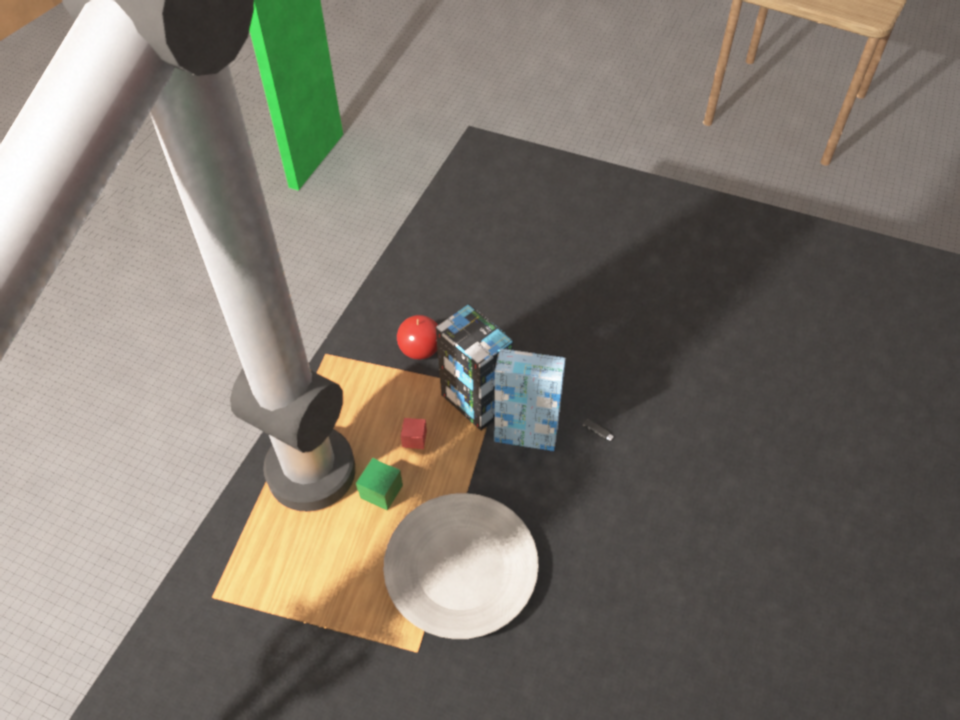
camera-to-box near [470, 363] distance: 1.16 meters
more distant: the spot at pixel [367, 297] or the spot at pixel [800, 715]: the spot at pixel [367, 297]
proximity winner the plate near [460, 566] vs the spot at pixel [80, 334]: the plate near [460, 566]
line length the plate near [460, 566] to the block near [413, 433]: 0.20 meters
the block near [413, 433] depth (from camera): 1.24 meters
